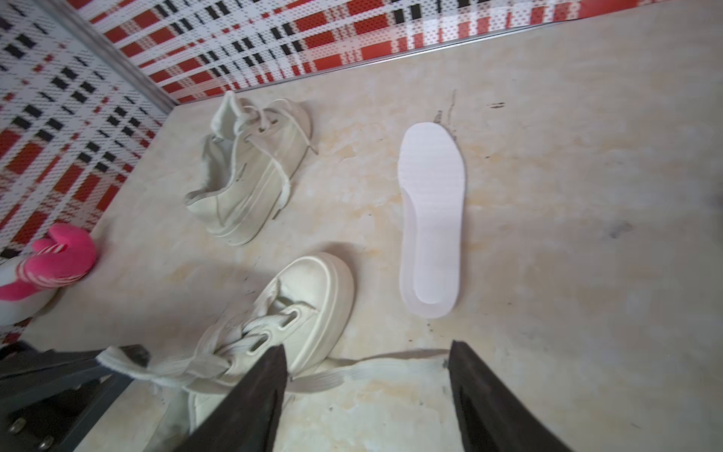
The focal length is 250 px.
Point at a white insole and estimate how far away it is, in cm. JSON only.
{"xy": [430, 168], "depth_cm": 32.4}
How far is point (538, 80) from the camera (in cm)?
33.3
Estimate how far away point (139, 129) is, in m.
0.698
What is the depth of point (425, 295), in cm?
25.6
